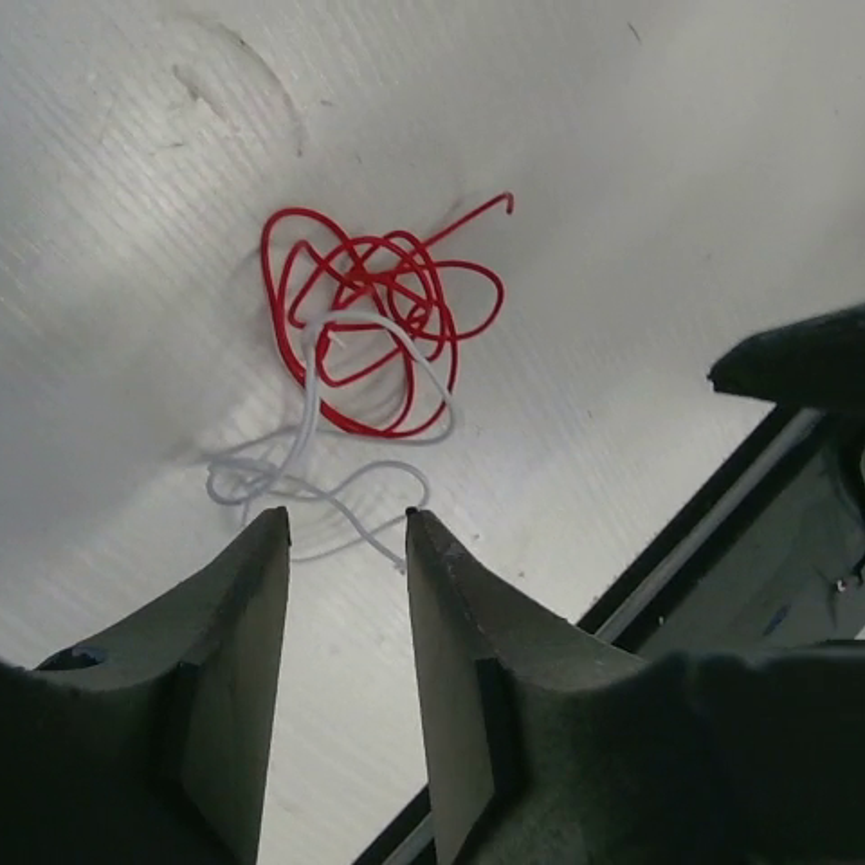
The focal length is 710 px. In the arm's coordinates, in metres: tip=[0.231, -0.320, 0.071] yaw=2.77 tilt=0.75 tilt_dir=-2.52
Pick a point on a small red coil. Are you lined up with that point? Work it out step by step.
Small red coil: pixel (404, 292)
Spot straight below the gripper: (253, 452)
Error right in the picture ≈ 0.044 m
Error up in the picture ≈ 0.043 m
Picture right, in the arm's axes = (cos(yaw), sin(yaw)) = (cos(2.77), sin(2.77)) = (-0.932, 0.363)
Picture up, in the arm's axes = (-sin(yaw), cos(yaw)) = (-0.363, -0.932)
Move = error right · picture right + error up · picture up = 0.044 · (-0.932, 0.363) + 0.043 · (-0.363, -0.932) = (-0.057, -0.024) m
Goal = tip + move = (0.231, -0.320) + (-0.057, -0.024) = (0.174, -0.344) m
Distance to move = √((-0.057)² + (-0.024)²) = 0.062 m
Lined up (within 0.02 m)? 0.062 ≥ 0.02, so no
